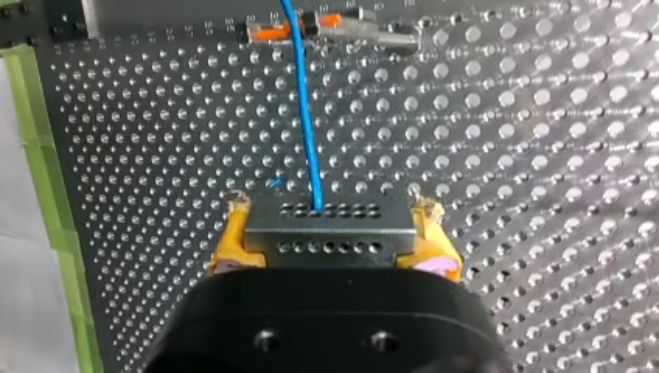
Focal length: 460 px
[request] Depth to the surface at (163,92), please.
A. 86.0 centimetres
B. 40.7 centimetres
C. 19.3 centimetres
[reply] B. 40.7 centimetres
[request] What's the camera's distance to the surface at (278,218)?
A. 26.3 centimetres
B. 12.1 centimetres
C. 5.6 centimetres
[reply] B. 12.1 centimetres
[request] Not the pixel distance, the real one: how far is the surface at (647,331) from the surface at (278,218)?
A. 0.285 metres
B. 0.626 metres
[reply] A. 0.285 metres
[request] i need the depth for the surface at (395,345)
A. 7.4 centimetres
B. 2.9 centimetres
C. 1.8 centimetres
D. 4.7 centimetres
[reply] A. 7.4 centimetres
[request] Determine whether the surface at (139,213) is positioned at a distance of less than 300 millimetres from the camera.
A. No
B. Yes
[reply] A. No
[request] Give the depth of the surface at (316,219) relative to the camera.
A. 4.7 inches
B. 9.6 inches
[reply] A. 4.7 inches
